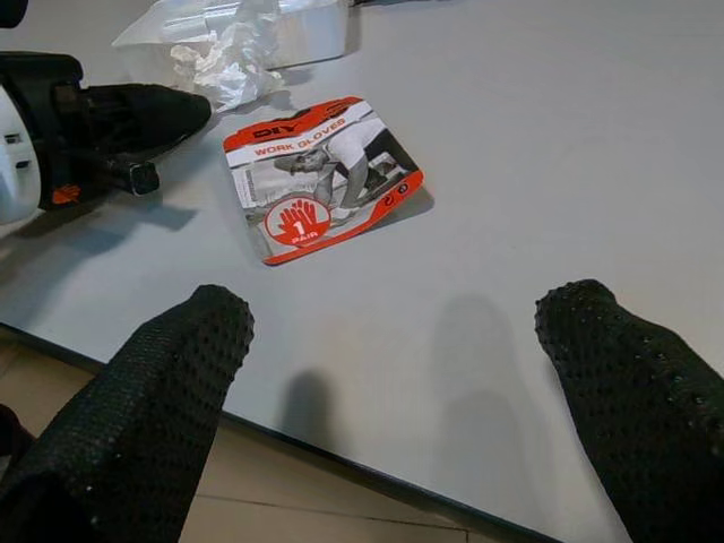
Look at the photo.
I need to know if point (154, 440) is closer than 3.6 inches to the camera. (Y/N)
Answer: Y
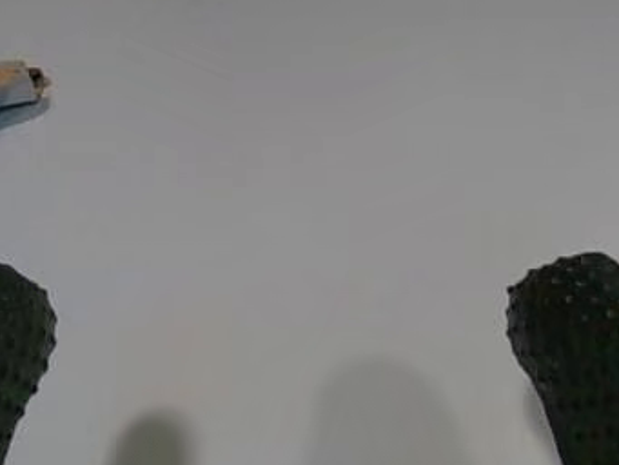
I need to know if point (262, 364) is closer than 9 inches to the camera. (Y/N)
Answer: Y
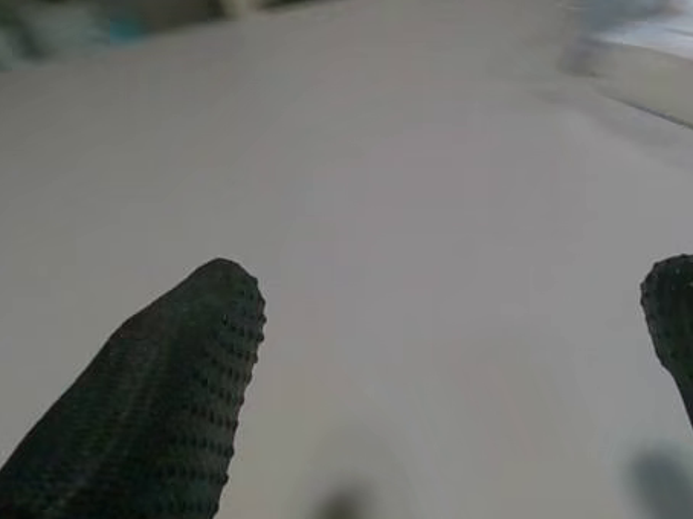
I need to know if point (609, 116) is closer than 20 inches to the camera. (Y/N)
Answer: Y
